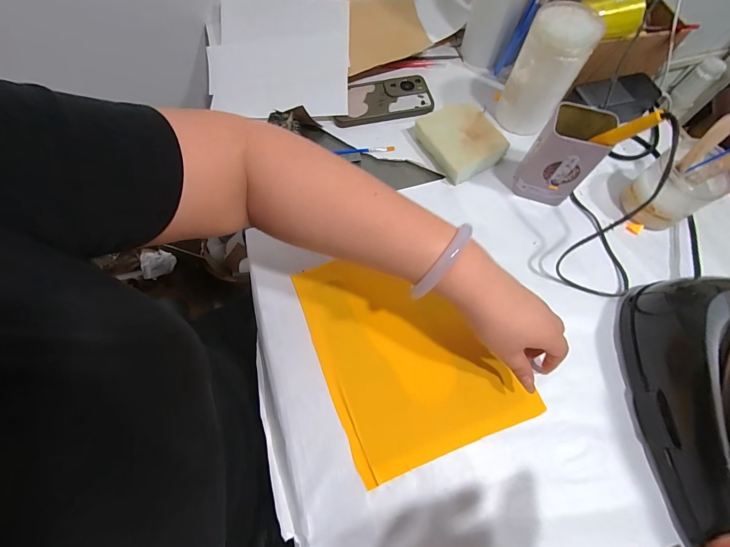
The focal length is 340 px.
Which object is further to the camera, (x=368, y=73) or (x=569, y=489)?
(x=368, y=73)

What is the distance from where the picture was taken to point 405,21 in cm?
61.0

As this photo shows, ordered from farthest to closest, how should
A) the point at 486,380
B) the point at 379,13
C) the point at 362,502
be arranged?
the point at 379,13
the point at 486,380
the point at 362,502

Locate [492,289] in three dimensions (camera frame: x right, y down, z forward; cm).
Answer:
(11.2, 1.4, 29.8)

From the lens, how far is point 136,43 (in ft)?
1.732

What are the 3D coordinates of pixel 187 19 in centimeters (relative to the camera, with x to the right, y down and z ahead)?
(-29.2, -41.8, 55.8)

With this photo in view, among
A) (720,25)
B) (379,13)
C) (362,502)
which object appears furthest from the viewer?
(720,25)

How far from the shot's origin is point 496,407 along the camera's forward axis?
0.375m

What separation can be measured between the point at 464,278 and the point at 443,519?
0.245 meters

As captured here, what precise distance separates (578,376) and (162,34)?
772 mm

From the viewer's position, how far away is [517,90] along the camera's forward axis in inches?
18.99

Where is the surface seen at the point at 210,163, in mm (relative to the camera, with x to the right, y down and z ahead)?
(-119, -85, 261)

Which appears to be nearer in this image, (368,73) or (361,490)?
(361,490)

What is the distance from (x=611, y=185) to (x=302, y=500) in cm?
58.1

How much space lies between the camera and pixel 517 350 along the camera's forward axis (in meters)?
0.320

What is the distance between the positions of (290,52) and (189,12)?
163 millimetres

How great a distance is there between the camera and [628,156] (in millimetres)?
520

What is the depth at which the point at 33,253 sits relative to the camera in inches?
7.32

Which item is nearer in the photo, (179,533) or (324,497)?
(179,533)

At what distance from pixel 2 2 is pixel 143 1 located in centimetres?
17.8

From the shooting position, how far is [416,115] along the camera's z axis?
540 millimetres

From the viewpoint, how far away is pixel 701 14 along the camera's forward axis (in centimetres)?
96.7

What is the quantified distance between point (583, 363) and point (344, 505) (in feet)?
1.020
